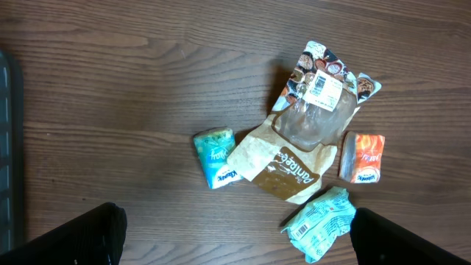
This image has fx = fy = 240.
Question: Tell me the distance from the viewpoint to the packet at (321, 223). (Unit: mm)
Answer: 360 millimeters.

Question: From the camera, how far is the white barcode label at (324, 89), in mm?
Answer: 294 millimeters.

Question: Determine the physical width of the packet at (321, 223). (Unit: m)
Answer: 0.071 meters.

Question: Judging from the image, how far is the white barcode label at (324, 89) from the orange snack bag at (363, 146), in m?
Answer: 0.121 meters.

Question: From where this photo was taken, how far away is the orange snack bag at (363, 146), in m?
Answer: 0.351 meters.

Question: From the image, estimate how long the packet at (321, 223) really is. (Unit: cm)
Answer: 10.6 centimeters.

